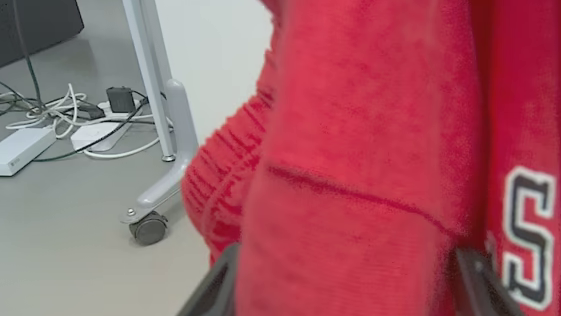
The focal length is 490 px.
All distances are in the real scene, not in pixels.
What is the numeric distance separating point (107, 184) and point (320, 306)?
113.0cm

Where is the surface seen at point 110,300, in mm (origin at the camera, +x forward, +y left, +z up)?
(815, 277, -234)

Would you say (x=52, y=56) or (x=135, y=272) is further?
(x=52, y=56)

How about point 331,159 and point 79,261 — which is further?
point 79,261

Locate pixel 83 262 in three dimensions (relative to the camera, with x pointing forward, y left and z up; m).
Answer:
(0.910, 0.351, -0.189)

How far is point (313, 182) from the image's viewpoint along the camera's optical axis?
8.5cm

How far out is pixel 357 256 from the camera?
0.085m

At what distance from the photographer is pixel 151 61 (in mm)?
1144

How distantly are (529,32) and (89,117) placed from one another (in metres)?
1.456

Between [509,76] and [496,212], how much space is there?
27 millimetres

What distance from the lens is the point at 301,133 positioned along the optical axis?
0.085m

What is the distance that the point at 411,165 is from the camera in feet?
0.284

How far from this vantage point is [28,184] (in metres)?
1.180

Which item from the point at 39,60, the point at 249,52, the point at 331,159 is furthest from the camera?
the point at 39,60

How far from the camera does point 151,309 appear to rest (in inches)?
30.80

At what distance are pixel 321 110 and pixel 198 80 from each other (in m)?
0.872

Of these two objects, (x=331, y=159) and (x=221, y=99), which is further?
(x=221, y=99)

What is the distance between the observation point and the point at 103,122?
1.392 metres

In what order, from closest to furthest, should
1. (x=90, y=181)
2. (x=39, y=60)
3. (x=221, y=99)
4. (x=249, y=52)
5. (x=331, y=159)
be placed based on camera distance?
(x=331, y=159) → (x=249, y=52) → (x=221, y=99) → (x=90, y=181) → (x=39, y=60)

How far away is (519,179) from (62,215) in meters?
1.085

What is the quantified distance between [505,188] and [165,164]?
1.159 meters

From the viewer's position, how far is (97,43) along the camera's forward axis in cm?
220.8

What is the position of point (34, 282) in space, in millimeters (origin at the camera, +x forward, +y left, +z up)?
(876, 421, -216)
